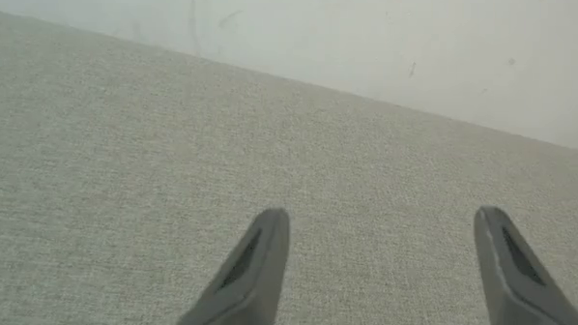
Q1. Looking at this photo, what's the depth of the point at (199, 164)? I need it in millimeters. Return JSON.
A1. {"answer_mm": 289}

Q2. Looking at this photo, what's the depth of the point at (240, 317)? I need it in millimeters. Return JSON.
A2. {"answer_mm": 81}

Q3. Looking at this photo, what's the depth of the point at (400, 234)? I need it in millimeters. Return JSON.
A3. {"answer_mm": 268}

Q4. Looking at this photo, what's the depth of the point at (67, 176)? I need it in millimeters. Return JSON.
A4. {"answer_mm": 265}

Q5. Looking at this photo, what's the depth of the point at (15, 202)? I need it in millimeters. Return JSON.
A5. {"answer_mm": 247}

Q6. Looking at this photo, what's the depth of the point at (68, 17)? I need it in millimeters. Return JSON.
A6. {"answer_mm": 568}

